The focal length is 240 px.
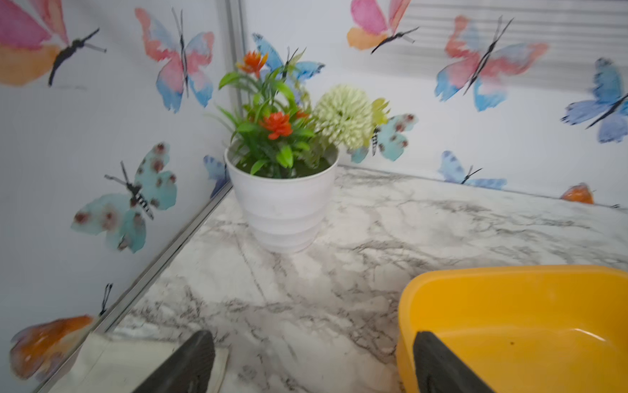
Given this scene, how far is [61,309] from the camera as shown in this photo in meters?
0.248

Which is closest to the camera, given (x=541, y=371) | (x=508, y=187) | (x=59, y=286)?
(x=541, y=371)

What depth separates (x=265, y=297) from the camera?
9.96 inches

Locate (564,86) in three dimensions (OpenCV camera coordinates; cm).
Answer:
(37.0, -15.2, 36.5)

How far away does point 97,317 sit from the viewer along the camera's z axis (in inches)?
10.45

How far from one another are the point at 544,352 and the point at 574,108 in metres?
0.356

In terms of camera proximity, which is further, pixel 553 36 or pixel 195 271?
pixel 553 36

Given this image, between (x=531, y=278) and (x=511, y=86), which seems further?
(x=511, y=86)

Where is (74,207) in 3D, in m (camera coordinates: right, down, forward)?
(-0.258, 0.012, 0.254)

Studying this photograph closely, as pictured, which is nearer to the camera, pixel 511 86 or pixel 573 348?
pixel 573 348

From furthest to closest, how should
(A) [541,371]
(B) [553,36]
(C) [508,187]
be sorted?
(C) [508,187] > (B) [553,36] > (A) [541,371]

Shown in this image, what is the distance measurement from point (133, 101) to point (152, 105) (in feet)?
0.084

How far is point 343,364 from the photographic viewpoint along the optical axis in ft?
0.679

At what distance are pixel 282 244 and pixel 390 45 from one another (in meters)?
0.337

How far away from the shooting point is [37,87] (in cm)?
21.4

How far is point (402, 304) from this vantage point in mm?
174

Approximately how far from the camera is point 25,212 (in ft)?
0.707

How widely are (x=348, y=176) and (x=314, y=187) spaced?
221 mm

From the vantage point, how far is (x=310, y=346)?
0.217 m

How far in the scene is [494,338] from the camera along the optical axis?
0.743 feet

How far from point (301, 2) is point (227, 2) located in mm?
129

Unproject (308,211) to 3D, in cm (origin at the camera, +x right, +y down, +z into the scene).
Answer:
(-0.6, 1.6, 26.0)

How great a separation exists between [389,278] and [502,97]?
0.333m
